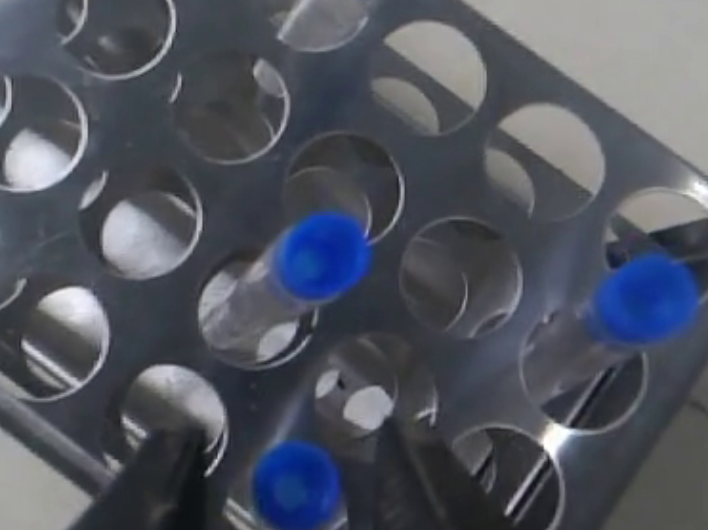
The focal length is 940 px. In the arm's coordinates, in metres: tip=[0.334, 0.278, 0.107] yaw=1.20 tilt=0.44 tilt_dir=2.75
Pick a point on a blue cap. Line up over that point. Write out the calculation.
Blue cap: at (294, 481)
Going straight down, the gripper lands at: (289, 449)
Offset right in the picture: about 0.002 m
Offset up in the picture: about -0.005 m
Picture right, in the arm's axes = (cos(yaw), sin(yaw)) = (cos(1.20), sin(1.20)) = (0.362, 0.932)
Picture up, in the arm's axes = (-sin(yaw), cos(yaw)) = (-0.932, 0.362)
Move = offset right * picture right + offset up * picture up = 0.002 * (0.362, 0.932) + (-0.005) * (-0.932, 0.362) = (0.005, 0.000) m
Goal = tip + move = (0.334, 0.278) + (0.005, 0.000) = (0.339, 0.278) m
Length of the move = sqrt(0.005^2 + 0.000^2) = 0.005 m
Lined up already (within 0.02 m)? 0.005 < 0.02, so yes
